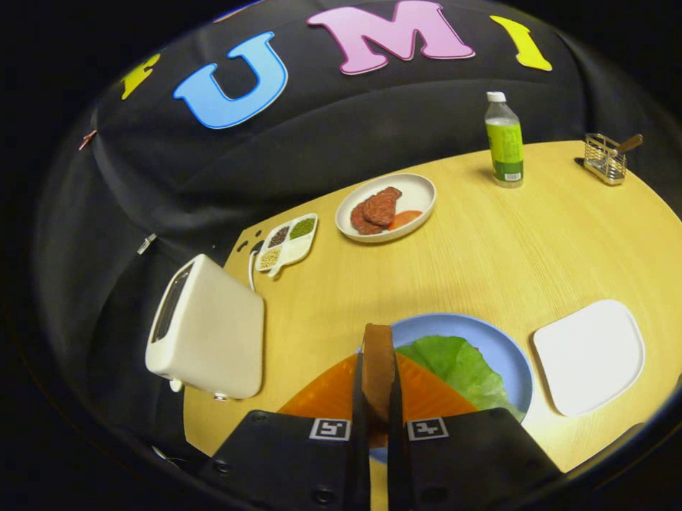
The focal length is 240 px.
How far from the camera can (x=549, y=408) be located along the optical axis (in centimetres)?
11.6

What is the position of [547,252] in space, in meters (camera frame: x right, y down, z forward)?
(0.282, -0.009, 0.234)

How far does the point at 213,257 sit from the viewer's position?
911mm

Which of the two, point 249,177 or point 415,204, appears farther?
point 249,177

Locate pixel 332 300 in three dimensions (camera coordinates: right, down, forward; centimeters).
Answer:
(-1.5, 8.0, 36.4)

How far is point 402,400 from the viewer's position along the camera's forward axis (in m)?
0.084

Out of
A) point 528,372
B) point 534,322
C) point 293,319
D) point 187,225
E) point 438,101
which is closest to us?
point 528,372

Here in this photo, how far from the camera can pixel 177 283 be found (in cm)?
31.8

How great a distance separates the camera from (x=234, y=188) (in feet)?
2.220

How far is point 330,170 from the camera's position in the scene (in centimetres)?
62.1

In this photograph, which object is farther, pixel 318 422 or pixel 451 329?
pixel 451 329

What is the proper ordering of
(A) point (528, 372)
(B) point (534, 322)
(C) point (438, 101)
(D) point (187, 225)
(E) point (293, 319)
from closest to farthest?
(A) point (528, 372), (B) point (534, 322), (E) point (293, 319), (C) point (438, 101), (D) point (187, 225)

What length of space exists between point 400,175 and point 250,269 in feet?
1.370

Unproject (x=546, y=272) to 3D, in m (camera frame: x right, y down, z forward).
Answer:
(0.263, 0.022, 0.220)

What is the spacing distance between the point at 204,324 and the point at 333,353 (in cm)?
18.2

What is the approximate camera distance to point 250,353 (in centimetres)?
30.8

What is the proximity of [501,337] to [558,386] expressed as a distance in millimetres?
105

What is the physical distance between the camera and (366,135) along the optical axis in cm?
53.0

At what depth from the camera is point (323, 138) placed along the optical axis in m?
0.544

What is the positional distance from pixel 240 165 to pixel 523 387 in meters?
0.809

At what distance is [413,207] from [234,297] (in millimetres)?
364

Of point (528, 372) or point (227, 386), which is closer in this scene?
point (528, 372)

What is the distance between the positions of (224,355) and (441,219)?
418 mm
